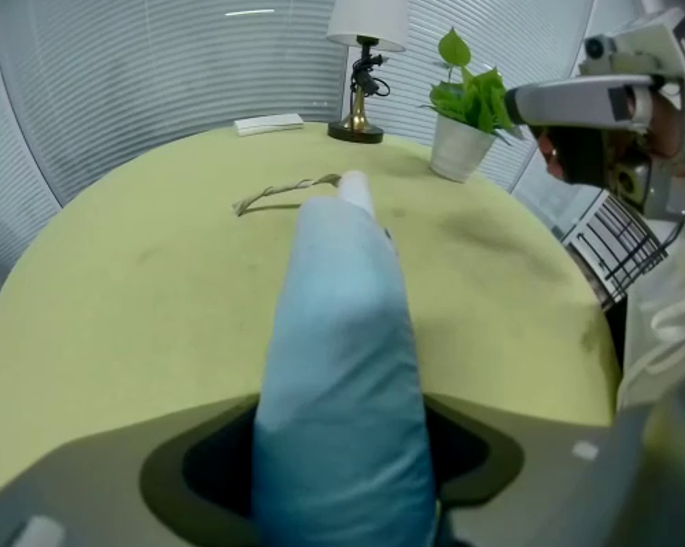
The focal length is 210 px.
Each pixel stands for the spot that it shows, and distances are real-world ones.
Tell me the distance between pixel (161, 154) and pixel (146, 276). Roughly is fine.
421 mm
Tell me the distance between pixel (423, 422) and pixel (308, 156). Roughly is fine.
369 mm
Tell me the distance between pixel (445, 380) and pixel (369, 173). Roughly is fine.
286 mm
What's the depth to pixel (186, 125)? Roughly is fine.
448 mm
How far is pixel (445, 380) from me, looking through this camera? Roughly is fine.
112 mm
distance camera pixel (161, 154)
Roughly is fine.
344 mm
